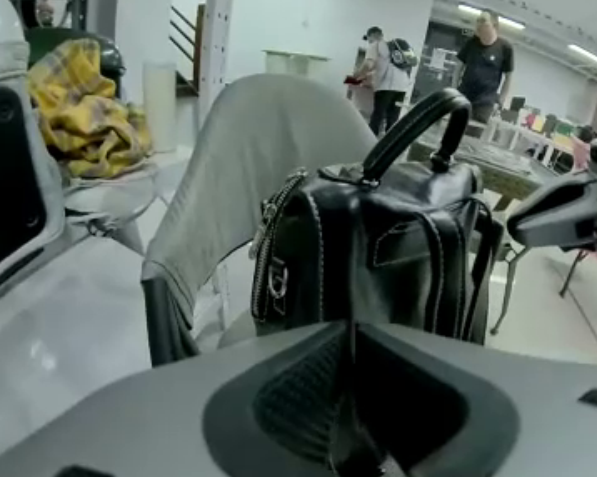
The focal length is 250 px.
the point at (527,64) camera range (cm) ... 260.5
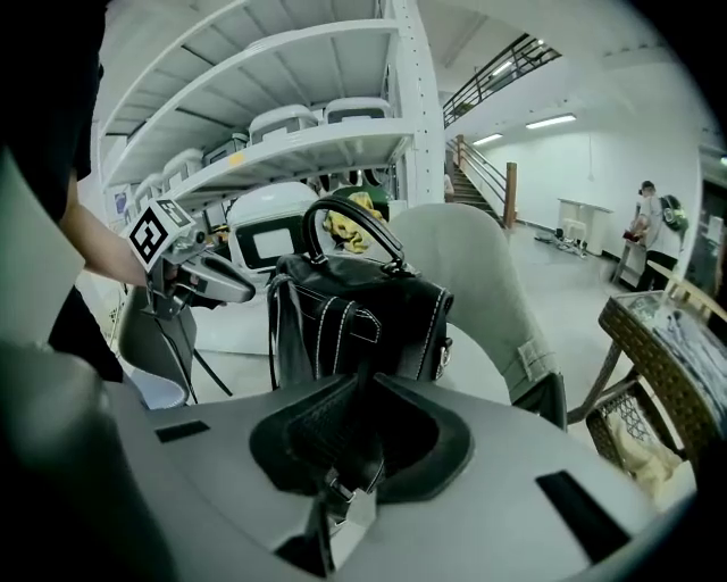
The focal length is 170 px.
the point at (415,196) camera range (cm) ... 48.0
